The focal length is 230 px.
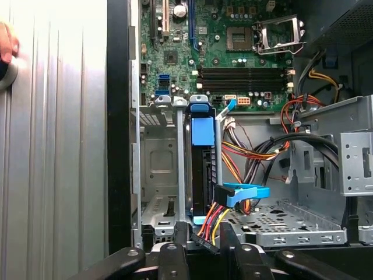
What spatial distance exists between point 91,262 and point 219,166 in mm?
282

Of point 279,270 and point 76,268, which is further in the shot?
point 76,268

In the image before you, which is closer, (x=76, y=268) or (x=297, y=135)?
(x=297, y=135)

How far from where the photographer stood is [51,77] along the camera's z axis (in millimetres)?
374

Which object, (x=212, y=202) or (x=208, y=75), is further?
(x=208, y=75)

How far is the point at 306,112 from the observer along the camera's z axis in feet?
1.091

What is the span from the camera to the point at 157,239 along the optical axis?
0.209 meters

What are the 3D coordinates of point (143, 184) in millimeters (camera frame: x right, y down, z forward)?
(-68, 66, 366)

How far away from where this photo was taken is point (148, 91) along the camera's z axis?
361 mm

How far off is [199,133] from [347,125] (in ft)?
0.560

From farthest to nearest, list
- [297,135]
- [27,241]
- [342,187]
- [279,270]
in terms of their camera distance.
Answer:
[27,241] → [297,135] → [342,187] → [279,270]

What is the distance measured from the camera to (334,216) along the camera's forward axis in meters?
0.282

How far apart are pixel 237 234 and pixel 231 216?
101 mm

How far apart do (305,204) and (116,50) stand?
330 millimetres

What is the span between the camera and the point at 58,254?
0.361 metres

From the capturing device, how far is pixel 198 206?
0.220m

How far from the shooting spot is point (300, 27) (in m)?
0.350

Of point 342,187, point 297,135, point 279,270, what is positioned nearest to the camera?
point 279,270

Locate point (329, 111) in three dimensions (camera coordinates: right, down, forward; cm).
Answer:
(17.9, -3.9, 28.5)

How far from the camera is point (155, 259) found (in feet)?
0.358

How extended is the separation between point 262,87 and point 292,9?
0.141 metres

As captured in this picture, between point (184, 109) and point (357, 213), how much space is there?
0.703ft

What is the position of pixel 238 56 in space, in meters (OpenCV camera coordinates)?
(0.084, -0.138, 0.369)
